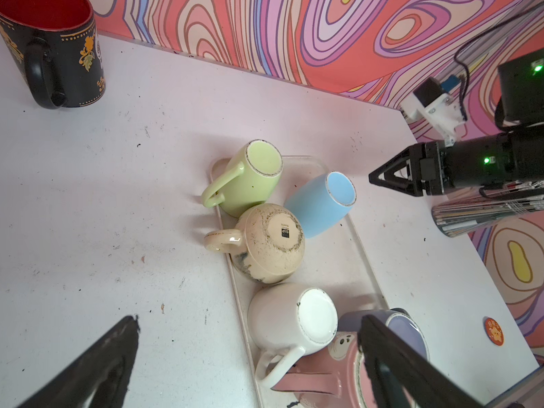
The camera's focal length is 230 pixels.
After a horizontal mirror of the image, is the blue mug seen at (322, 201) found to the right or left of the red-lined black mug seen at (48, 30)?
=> Left
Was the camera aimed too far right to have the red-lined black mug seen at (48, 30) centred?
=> Yes
